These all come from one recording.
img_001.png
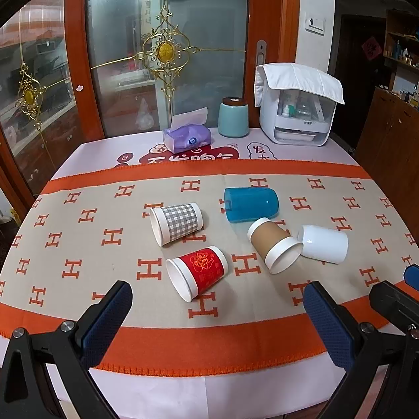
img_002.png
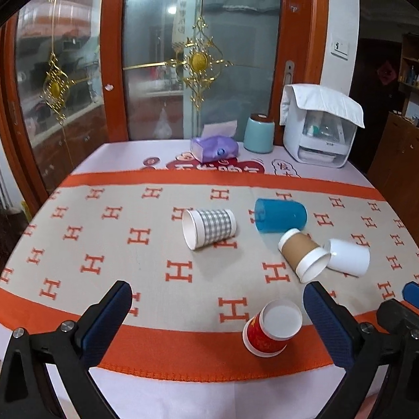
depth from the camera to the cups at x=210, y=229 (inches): 13.8
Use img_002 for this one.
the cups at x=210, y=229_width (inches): 2.4
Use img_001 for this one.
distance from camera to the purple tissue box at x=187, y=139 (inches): 23.2
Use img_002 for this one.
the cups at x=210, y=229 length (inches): 4.0
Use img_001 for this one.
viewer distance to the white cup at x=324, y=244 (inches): 12.9
